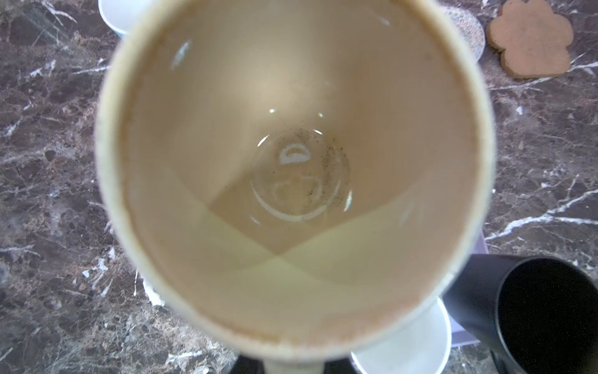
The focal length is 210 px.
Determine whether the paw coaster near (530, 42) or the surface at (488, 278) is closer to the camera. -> The surface at (488, 278).
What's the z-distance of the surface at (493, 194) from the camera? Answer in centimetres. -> 27.6 cm.
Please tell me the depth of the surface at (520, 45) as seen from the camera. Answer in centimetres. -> 30.3 cm.
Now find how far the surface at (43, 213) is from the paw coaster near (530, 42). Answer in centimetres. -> 73.3 cm.
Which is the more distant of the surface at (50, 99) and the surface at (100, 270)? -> The surface at (50, 99).
